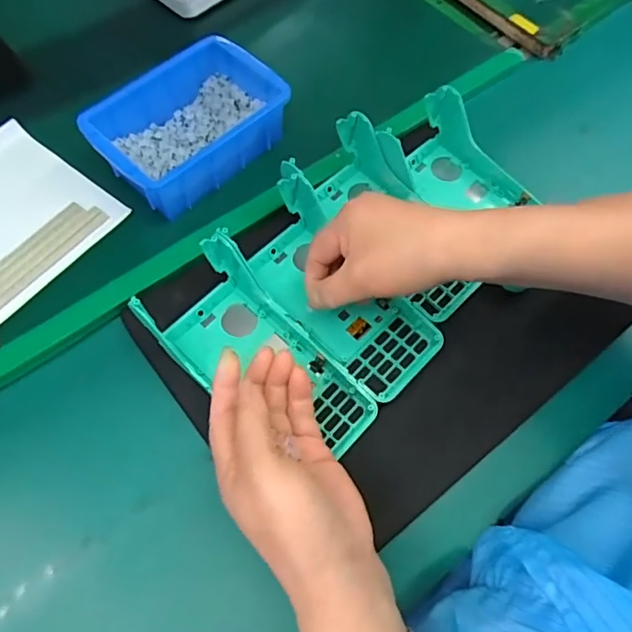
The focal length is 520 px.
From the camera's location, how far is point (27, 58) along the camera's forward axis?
500mm

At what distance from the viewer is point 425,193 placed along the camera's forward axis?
444mm

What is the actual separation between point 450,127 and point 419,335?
0.626 feet

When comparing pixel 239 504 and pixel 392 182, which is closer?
pixel 239 504

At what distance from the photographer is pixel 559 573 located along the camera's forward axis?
7.41 inches

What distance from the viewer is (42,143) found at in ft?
1.48

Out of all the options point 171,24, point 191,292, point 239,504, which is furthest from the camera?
point 171,24

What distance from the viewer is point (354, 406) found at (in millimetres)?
371

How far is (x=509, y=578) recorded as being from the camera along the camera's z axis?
0.24 m

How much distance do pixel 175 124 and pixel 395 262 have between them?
0.26 m

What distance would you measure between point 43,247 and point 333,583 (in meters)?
0.33

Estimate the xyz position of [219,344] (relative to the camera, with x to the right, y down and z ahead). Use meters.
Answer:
(-0.072, 0.021, 0.384)

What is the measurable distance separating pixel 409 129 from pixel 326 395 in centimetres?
26.4

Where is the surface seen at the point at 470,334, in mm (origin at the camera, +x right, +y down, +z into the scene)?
(119, 15, 399)

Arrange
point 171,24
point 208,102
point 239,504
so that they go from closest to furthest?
point 239,504 → point 208,102 → point 171,24

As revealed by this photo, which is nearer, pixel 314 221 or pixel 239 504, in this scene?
pixel 239 504

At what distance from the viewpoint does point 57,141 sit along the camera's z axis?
45.5cm

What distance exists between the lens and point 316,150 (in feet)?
1.70

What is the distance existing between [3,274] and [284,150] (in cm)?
27.1

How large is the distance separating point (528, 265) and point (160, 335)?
0.25 m

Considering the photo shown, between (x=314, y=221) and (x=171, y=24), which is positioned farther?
(x=171, y=24)

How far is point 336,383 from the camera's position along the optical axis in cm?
37.6

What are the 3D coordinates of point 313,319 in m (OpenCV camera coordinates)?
(-0.002, 0.003, 0.385)
